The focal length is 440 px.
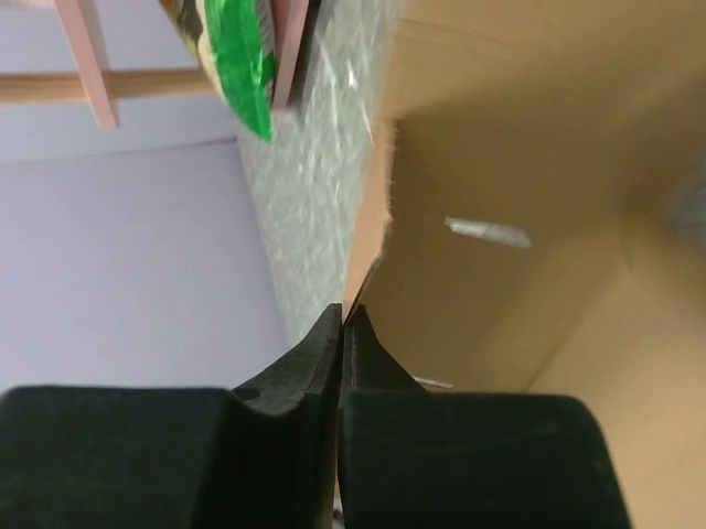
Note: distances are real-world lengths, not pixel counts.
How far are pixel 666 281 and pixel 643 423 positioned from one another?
0.06 m

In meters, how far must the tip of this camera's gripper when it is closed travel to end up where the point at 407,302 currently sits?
0.06

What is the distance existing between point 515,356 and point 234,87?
0.34 m

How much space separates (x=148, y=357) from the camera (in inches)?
28.26

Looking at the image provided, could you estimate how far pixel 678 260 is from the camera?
0.519 ft

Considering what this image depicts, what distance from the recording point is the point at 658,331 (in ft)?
0.54

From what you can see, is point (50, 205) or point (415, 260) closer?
point (415, 260)

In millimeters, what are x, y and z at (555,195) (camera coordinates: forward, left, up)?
(176, -79, 27)

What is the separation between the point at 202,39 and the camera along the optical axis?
361mm

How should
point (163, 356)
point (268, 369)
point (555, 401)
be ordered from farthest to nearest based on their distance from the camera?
point (163, 356) → point (268, 369) → point (555, 401)

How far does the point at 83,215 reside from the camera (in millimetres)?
755

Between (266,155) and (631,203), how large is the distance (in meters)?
0.55

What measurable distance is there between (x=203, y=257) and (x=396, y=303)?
0.67m

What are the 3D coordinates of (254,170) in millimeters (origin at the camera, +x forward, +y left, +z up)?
(739, 182, 157)

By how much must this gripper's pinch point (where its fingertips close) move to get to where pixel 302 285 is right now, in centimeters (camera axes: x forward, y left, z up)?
(44.5, 7.5, -1.4)

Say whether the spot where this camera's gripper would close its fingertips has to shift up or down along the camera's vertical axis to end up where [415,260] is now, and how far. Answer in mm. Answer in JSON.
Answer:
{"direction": "up", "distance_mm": 19}

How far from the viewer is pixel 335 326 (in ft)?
0.39

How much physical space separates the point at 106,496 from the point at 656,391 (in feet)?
0.64

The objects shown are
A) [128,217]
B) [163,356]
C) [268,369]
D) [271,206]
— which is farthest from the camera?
[128,217]

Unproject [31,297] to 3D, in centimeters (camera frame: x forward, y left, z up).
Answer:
(69.2, 53.2, -5.6)

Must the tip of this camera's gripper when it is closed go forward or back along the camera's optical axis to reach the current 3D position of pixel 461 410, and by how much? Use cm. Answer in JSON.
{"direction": "back", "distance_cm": 11.6}

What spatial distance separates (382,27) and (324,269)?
269 millimetres

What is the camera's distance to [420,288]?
0.20 metres

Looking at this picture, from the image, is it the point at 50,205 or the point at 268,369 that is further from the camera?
the point at 50,205

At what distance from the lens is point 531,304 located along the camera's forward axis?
0.21 metres

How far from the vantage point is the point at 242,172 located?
0.87 meters

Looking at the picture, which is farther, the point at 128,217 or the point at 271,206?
the point at 128,217
